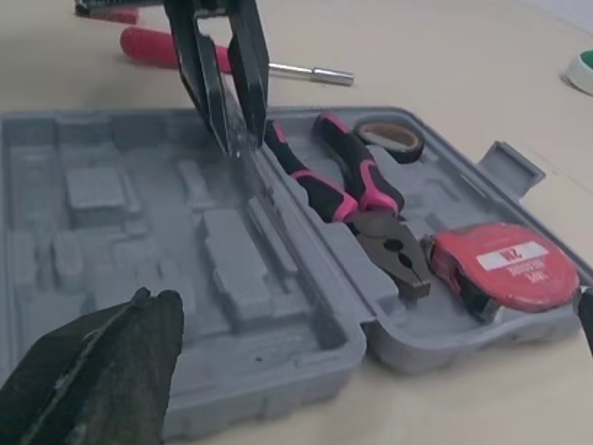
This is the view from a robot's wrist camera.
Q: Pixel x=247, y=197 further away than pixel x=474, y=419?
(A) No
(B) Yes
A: (B) Yes
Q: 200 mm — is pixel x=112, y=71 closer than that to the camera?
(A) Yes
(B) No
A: (B) No
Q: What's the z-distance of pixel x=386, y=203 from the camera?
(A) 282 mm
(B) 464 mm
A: (A) 282 mm
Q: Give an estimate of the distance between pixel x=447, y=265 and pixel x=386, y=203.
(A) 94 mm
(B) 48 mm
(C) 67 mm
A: (B) 48 mm
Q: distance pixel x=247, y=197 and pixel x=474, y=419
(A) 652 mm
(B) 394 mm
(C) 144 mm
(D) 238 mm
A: (C) 144 mm
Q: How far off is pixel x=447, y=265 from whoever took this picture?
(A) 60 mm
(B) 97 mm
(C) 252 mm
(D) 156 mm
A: (C) 252 mm
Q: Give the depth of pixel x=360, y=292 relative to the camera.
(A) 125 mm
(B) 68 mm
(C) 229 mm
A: (C) 229 mm
